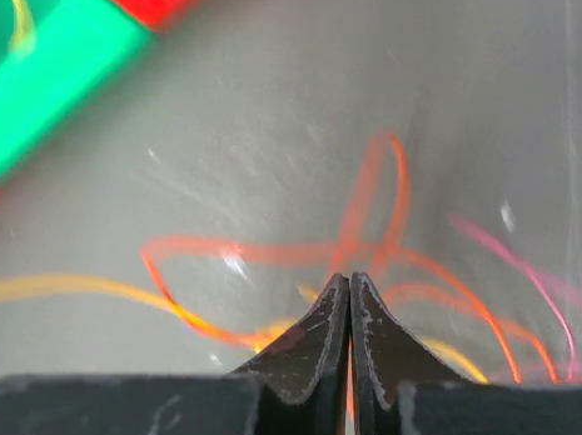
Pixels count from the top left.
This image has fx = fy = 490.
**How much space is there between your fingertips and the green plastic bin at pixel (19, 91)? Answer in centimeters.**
Roughly 16.7 cm.

